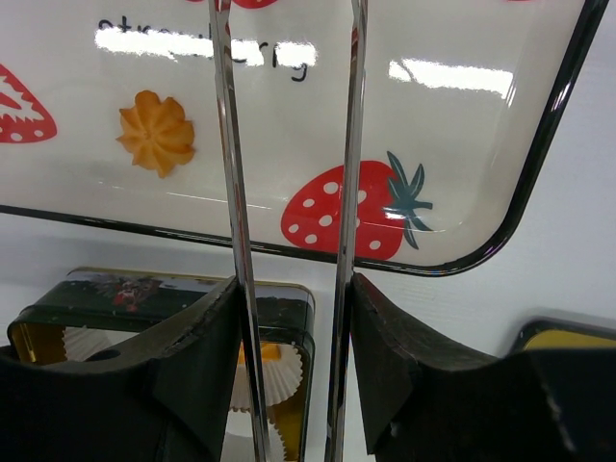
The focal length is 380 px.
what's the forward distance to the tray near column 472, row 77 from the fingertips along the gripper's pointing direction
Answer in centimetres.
9.9
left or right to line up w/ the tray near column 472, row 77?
right
